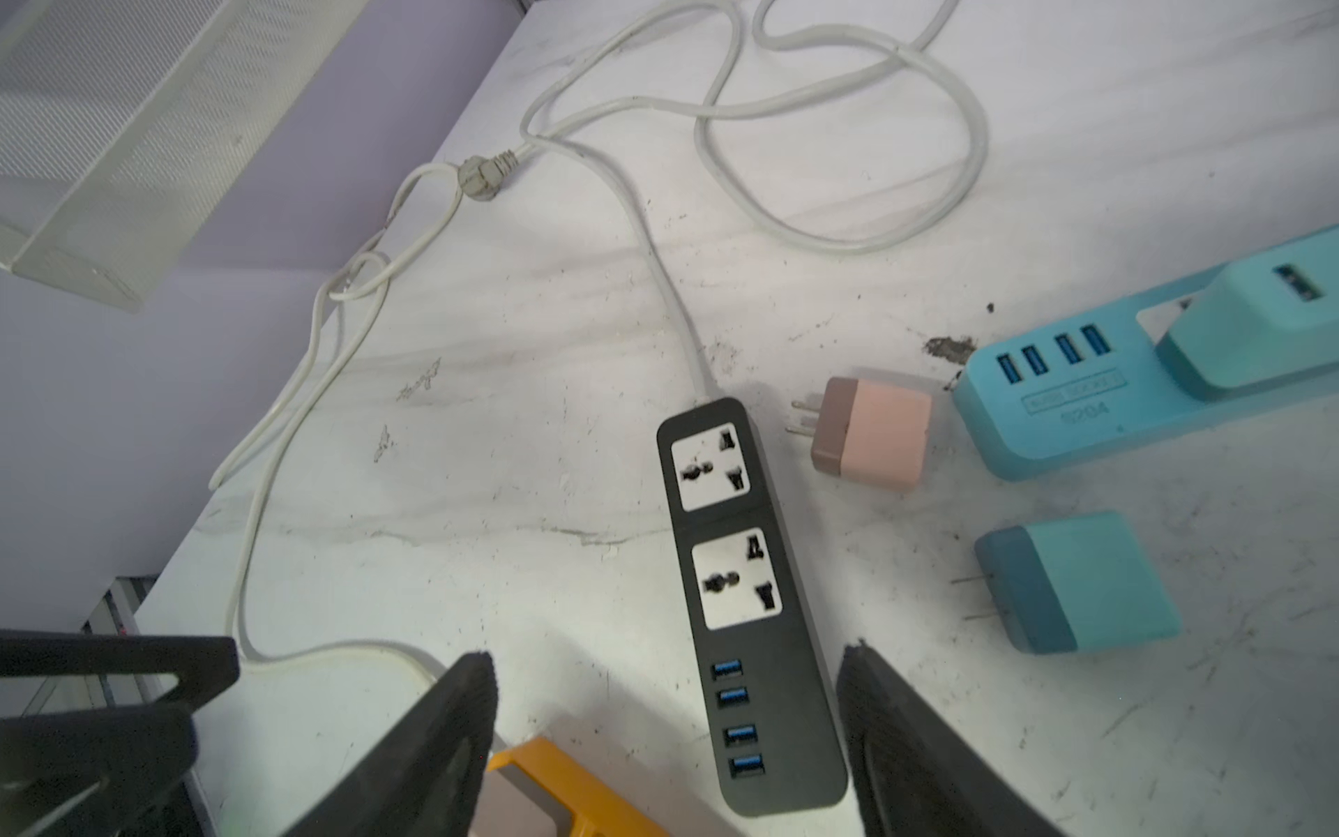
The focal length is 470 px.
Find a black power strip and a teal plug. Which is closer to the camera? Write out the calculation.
Black power strip: at (760, 669), depth ≈ 19.1 cm
Teal plug: at (1076, 588), depth ≈ 16.7 cm
Comparison: 16.7 < 19.1
Answer: teal plug
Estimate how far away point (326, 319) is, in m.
0.474
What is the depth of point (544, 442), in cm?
31.3
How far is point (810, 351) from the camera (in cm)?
26.5
